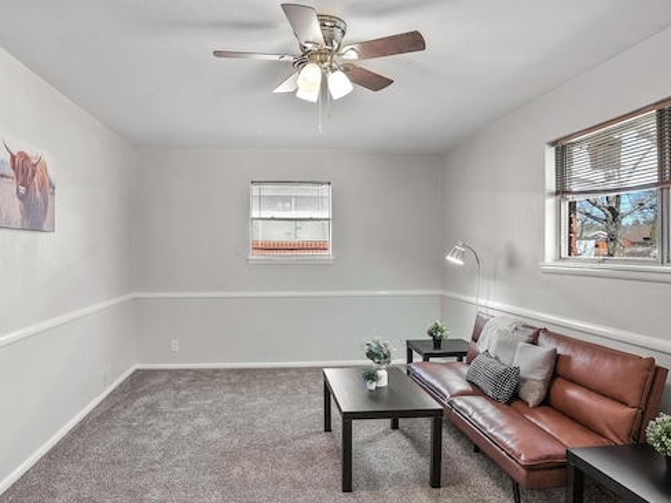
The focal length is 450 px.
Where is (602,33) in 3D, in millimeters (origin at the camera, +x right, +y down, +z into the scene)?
(1384, -1138, 2451)

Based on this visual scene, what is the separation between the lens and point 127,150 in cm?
461

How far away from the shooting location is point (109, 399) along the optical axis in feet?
12.9

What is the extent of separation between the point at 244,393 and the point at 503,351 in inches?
90.3

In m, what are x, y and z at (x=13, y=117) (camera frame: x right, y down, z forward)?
(-1.90, -0.79, 2.50)

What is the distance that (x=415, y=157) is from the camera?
17.6 feet

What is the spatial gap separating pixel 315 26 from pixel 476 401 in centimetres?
234

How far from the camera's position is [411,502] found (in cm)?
249

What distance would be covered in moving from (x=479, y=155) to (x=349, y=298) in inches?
81.1

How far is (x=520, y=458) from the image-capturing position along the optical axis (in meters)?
2.24

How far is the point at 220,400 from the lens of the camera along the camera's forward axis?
3.98 m

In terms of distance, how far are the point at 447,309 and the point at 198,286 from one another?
282 cm

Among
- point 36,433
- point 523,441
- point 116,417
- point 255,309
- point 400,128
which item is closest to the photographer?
point 523,441

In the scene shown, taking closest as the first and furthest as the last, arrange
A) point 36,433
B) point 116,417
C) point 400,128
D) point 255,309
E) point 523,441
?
point 523,441 → point 36,433 → point 116,417 → point 400,128 → point 255,309

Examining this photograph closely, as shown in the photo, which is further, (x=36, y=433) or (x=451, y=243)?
(x=451, y=243)

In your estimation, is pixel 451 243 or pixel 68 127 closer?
pixel 68 127

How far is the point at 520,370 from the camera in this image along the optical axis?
300cm

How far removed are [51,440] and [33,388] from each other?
47 cm

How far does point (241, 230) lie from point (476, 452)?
3.21m

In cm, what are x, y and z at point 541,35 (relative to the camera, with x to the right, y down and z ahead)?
(107, -114, 245)

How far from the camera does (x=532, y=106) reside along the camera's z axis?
3.58 metres

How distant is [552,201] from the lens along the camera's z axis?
349cm

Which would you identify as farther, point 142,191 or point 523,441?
point 142,191
